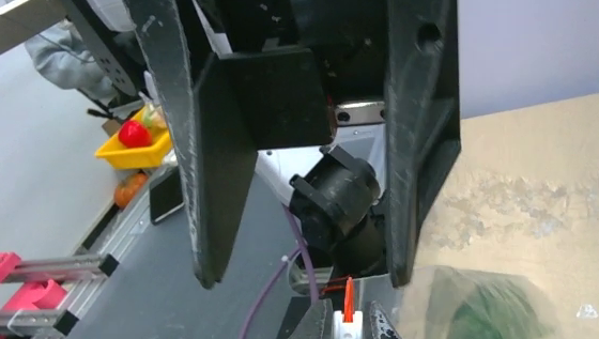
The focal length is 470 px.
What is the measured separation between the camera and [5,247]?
2.417 m

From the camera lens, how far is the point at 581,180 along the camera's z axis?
48.8cm

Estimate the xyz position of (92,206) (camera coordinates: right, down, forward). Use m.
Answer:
(-1.168, 0.219, 2.797)

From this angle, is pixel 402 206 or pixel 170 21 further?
pixel 170 21

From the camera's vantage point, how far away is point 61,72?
1.604 meters

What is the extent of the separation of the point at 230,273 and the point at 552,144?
0.458 metres

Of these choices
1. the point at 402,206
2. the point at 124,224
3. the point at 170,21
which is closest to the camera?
the point at 402,206

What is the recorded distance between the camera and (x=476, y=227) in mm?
511

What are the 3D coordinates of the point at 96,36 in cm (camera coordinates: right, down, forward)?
(-18.6, -12.2, 46.2)

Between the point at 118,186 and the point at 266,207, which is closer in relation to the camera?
the point at 266,207

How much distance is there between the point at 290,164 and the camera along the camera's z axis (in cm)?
47.0

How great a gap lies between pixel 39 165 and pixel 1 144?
19.0cm

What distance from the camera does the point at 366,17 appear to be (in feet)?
0.573

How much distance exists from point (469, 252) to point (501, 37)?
1.012 ft

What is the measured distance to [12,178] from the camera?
97.54 inches

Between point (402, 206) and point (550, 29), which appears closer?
point (402, 206)

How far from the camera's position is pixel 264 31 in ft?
0.640

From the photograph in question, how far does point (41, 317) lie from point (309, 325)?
0.782 meters

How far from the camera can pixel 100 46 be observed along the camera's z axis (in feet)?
1.550

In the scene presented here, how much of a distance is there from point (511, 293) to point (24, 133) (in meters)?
2.665

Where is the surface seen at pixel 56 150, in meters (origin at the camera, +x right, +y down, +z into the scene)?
(-1.290, -0.098, 2.663)

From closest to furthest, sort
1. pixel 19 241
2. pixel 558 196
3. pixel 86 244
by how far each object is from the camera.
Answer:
pixel 558 196
pixel 19 241
pixel 86 244
